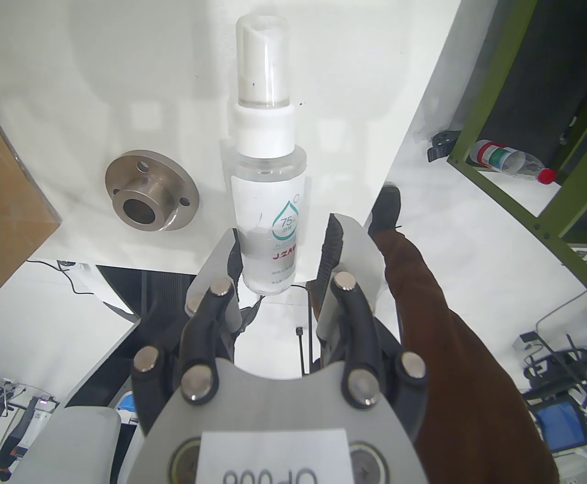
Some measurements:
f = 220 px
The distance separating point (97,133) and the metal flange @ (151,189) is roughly 1.8 inches.
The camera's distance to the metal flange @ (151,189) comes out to 4.8 inches.
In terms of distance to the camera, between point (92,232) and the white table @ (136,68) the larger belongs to point (92,232).
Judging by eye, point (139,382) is 2.4 inches from the camera.
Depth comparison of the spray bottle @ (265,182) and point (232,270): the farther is point (232,270).
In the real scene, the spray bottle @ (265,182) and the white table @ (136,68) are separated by 3.4 inches, point to point.
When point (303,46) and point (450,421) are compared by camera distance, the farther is point (450,421).
